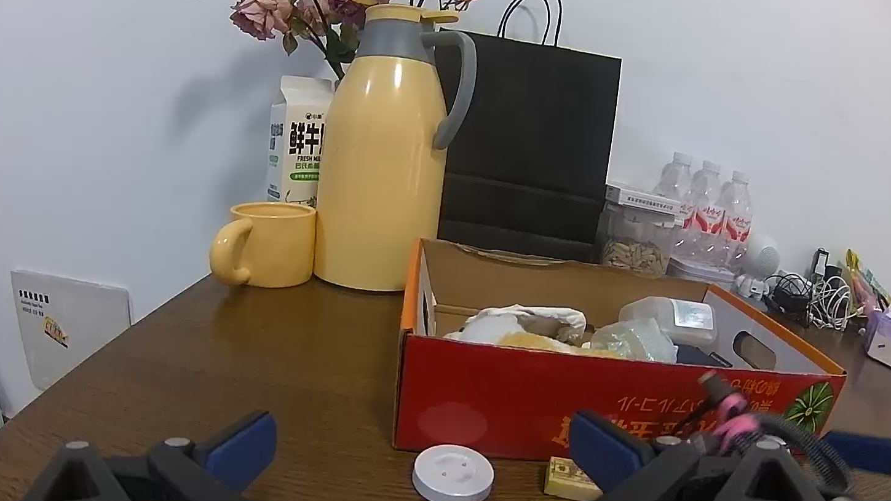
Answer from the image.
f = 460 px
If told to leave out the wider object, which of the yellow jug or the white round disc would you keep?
the white round disc
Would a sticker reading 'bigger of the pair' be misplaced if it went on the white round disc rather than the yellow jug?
yes
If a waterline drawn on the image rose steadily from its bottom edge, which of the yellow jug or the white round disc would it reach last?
the yellow jug
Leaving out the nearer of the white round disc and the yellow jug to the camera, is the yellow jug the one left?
yes
